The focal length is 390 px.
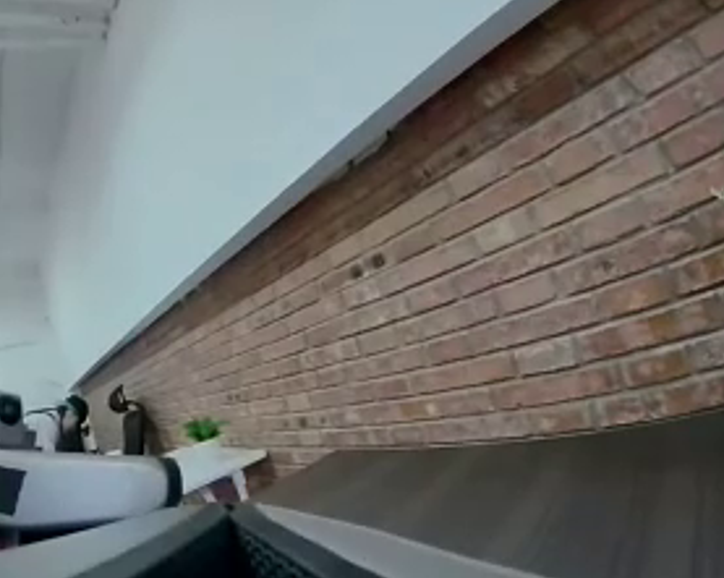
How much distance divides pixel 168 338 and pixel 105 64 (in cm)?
141.9

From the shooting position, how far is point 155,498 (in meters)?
0.129

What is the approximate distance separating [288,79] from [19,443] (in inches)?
34.82

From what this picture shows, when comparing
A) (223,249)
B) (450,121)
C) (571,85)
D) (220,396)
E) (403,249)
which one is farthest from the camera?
(220,396)

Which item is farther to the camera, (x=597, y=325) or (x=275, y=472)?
(x=275, y=472)

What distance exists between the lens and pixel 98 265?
1985 millimetres

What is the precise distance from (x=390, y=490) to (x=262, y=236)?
79.8cm

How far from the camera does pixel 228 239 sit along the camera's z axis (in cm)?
107.6

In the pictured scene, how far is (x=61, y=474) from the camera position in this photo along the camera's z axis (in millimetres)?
115

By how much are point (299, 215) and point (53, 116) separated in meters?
2.327

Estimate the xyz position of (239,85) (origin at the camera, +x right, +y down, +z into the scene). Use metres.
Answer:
(-0.291, -0.538, 0.947)

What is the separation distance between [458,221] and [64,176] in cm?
286.0

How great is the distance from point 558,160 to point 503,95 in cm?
15.2

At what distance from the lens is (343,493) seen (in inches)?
30.20

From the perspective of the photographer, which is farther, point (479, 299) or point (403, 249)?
point (403, 249)

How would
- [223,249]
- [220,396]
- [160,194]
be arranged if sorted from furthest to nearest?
[220,396] → [160,194] → [223,249]

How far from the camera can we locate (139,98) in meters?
1.338

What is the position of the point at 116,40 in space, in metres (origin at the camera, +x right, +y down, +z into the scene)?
(-1.022, -1.170, 1.413)

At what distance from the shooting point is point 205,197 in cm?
112.3

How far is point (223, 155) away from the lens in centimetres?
103.5

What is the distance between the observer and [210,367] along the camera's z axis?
4.990 ft

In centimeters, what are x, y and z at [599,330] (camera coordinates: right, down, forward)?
(40.5, 6.4, 67.1)

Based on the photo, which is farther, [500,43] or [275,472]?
[275,472]
